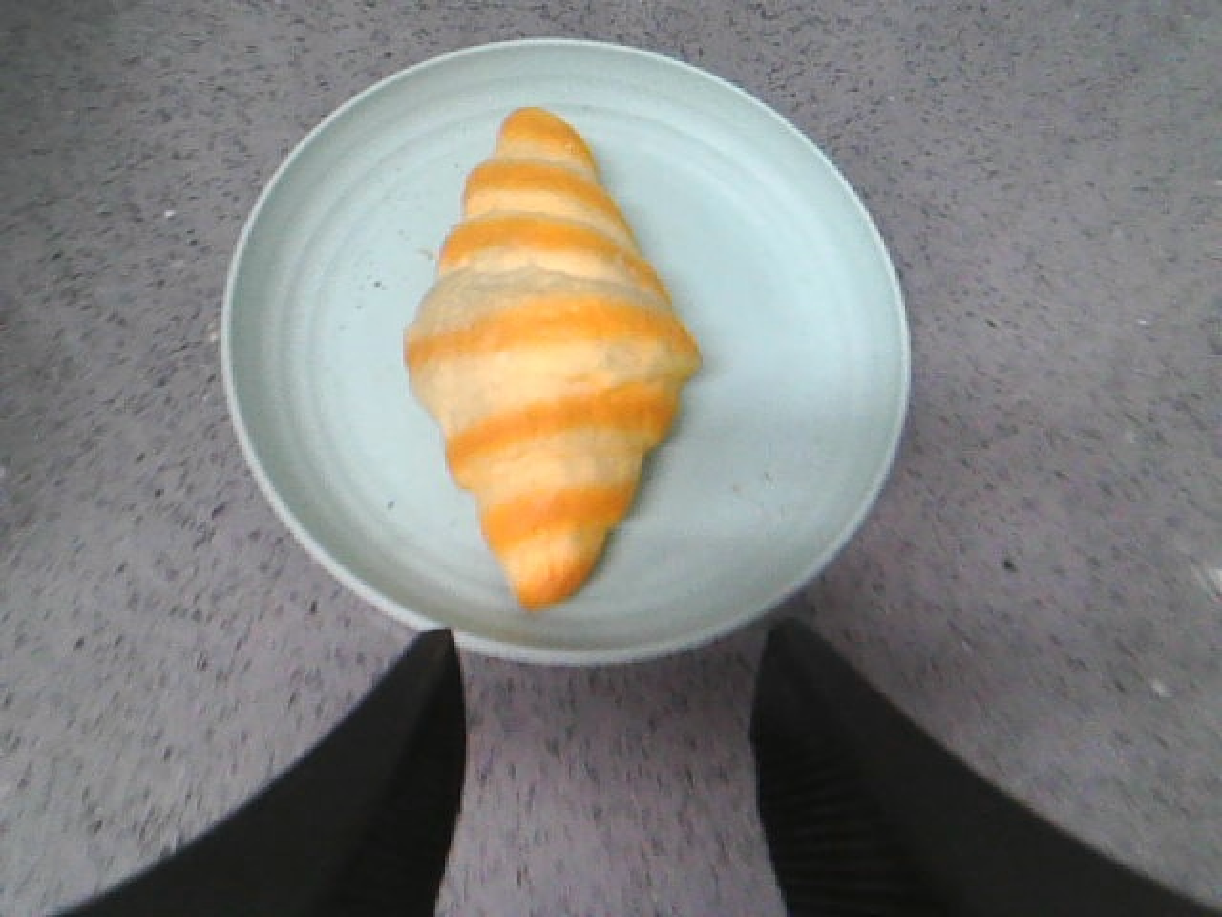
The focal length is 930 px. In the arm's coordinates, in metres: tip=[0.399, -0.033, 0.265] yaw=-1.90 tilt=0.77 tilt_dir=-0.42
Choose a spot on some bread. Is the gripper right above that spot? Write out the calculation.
Bread: at (545, 354)
Going straight down, the gripper lands at: (576, 779)
Gap right in the image ~ -0.009 m
Gap up in the image ~ 0.104 m
Image right, in the arm's axes = (cos(yaw), sin(yaw)) = (cos(-1.90), sin(-1.90)) = (-0.323, -0.946)
Image up, in the arm's axes = (-sin(yaw), cos(yaw)) = (0.946, -0.323)
Move = gap right * image right + gap up * image up = -0.009 * (-0.323, -0.946) + 0.104 * (0.946, -0.323) = (0.101, -0.025) m
Goal = tip + move = (0.399, -0.033) + (0.101, -0.025) = (0.500, -0.058) m
Distance to move = sqrt(0.101**2 + (-0.025)**2) = 0.104 m
Lined up (within 0.02 m)? 0.104 >= 0.02, so no
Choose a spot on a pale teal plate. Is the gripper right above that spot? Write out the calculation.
Pale teal plate: at (800, 346)
Going straight down, the gripper lands at: (576, 779)
Gap right in the image ~ 0.076 m
Gap up in the image ~ 0.131 m
Image right, in the arm's axes = (cos(yaw), sin(yaw)) = (cos(-1.90), sin(-1.90)) = (-0.323, -0.946)
Image up, in the arm's axes = (-sin(yaw), cos(yaw)) = (0.946, -0.323)
Move = gap right * image right + gap up * image up = 0.076 * (-0.323, -0.946) + 0.131 * (0.946, -0.323) = (0.099, -0.114) m
Goal = tip + move = (0.399, -0.033) + (0.099, -0.114) = (0.498, -0.147) m
Distance to move = sqrt(0.099**2 + (-0.114)**2) = 0.151 m
Lined up (within 0.02 m)? 0.151 >= 0.02, so no
